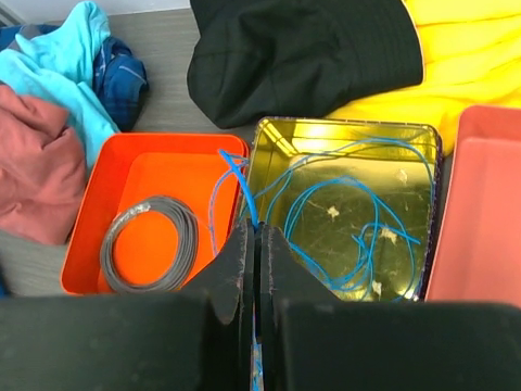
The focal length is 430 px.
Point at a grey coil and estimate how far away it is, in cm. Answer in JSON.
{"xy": [169, 206], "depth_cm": 47.9}
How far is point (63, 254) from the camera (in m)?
0.52
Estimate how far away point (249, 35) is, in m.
0.43
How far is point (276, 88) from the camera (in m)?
0.41
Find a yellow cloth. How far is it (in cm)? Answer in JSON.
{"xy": [511, 23], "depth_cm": 36.2}
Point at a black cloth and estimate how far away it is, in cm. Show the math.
Position in the image: (306, 33)
Opposite edges: (201, 35), (406, 9)
Size in the image = sqrt((406 - 201)^2 + (35 - 9)^2) = 207 px
Actual size: about 20.8 cm
Distance = focal length * actual size / size in the image = 430 * 20.8 / 207 = 43.2 cm
